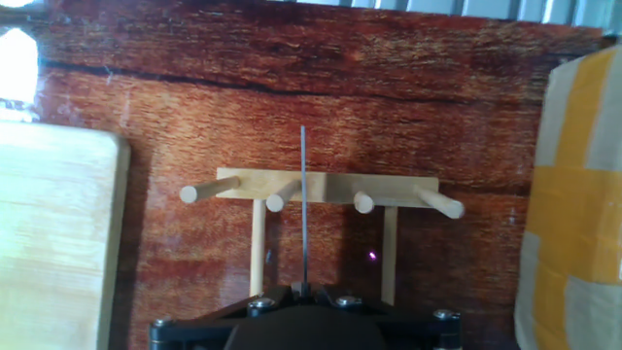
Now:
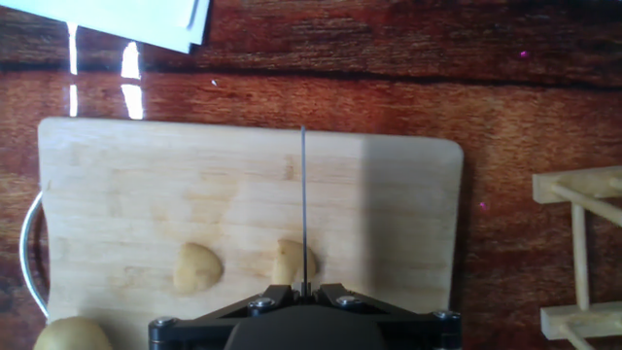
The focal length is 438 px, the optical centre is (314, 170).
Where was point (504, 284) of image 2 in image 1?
[178, 299]
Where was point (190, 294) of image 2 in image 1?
out of view
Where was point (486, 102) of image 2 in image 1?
[161, 98]
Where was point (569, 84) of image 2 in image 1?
[243, 85]
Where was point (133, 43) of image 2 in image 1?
out of view
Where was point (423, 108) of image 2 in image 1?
[97, 99]
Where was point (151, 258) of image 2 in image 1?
out of view
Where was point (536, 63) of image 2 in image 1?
[211, 61]
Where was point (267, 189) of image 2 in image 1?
out of view
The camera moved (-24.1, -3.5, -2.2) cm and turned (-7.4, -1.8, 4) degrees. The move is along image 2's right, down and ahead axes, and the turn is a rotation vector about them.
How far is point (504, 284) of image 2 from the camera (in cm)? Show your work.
Match in image 1: (178, 299)
Lens distortion: small
Without the rotation = (178, 299) rotated by (7.4, 1.8, -4) degrees = (204, 247)
Parallax in x = 204 - 504 = -300 px
Pixels from centre = 204 - 314 = -110 px
Depth = (focal length * move right - pixels from centre * move ahead) / parallax = (438 * (-24.1) - (-110) * (-2.2)) / (-300) = (-10555.8 - 242) / (-300) = -10797.8 / (-300) = 36.0 cm
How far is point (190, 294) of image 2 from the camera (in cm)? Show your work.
Match in image 1: out of view, so can't triangulate
Depth by eye ~ 36.2 cm
